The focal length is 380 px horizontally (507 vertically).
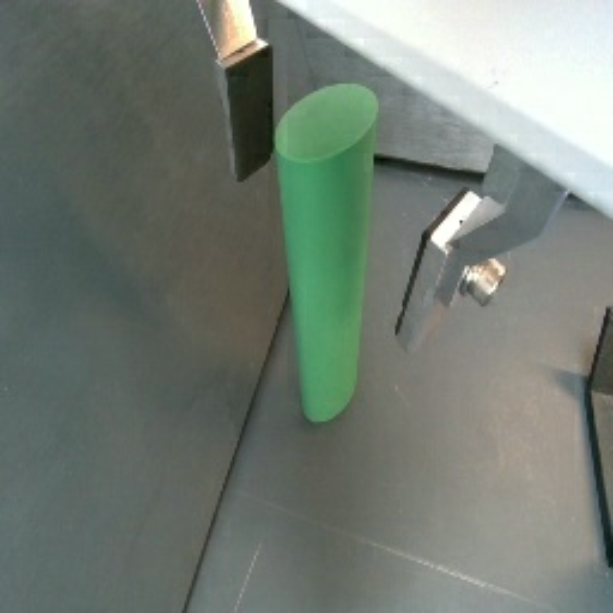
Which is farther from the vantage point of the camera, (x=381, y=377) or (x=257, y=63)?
(x=381, y=377)

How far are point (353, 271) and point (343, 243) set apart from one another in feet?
0.057

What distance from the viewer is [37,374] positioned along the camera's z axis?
16.7cm

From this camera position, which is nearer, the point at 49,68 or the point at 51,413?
the point at 51,413

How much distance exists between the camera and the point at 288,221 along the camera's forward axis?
14.6 centimetres

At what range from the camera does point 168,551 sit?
0.192 meters

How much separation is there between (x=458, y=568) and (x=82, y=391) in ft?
0.672

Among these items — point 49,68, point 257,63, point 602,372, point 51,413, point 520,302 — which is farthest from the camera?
point 520,302

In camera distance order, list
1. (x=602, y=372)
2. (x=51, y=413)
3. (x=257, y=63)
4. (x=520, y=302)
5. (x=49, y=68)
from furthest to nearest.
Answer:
1. (x=520, y=302)
2. (x=602, y=372)
3. (x=49, y=68)
4. (x=51, y=413)
5. (x=257, y=63)

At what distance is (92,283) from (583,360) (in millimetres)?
306

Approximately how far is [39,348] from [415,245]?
0.261 metres

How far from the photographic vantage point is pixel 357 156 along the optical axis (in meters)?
0.131

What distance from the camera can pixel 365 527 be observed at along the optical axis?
0.212 metres

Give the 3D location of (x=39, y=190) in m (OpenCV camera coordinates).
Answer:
(-0.127, -0.044, 0.182)

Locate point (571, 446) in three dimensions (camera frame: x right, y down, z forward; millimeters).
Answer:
(165, 63, 225)

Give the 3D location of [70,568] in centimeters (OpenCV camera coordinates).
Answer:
(-10.0, 8.5, 16.3)

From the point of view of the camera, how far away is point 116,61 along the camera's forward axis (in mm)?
222

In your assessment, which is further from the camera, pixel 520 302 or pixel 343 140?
pixel 520 302

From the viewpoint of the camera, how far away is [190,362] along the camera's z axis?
0.219 m

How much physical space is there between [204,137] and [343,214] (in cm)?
15.5

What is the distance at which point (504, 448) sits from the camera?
22.7cm

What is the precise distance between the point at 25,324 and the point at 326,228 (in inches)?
5.50

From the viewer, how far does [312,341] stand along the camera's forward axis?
0.619ft
